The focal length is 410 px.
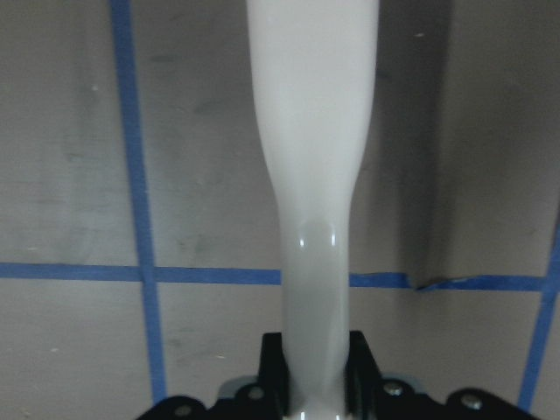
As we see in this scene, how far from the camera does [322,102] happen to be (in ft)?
0.402

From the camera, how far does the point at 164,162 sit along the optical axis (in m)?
0.220

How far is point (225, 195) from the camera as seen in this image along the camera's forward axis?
0.738 feet

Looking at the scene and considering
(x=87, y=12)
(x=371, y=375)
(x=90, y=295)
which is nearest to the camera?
(x=371, y=375)

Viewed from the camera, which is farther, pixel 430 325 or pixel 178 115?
pixel 430 325

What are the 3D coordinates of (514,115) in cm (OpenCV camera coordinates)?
(12.0, -5.0, 20.8)

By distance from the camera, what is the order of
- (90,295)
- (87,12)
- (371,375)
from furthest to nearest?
(90,295), (87,12), (371,375)

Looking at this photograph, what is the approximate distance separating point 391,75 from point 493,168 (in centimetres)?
7.5

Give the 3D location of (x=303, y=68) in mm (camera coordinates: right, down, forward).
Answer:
(7, -42, 121)

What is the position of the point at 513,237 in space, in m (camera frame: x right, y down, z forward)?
(0.131, 0.015, 0.229)

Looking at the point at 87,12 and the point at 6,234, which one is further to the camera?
the point at 6,234

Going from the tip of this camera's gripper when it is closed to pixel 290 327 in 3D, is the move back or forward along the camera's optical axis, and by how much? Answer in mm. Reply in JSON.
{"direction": "back", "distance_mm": 29}

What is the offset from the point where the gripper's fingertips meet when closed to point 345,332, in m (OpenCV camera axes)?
(0.009, -0.018, -0.027)

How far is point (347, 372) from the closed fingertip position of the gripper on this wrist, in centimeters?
1.9

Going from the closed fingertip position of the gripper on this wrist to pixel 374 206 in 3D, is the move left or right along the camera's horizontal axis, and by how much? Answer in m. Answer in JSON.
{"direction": "right", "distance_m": 0.039}

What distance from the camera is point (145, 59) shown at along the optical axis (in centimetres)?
20.4

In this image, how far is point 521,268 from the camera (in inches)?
9.23

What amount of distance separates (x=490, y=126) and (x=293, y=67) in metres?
0.138

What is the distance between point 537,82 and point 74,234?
0.261 metres

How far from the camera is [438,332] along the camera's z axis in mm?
248

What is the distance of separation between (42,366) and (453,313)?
0.262 m

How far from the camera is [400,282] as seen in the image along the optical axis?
239 mm

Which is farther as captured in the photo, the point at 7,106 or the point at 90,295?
the point at 90,295

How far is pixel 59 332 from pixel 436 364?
0.779 feet

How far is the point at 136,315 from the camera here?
0.249m

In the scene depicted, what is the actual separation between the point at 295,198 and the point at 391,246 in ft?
0.400

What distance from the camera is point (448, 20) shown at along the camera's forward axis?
196 millimetres
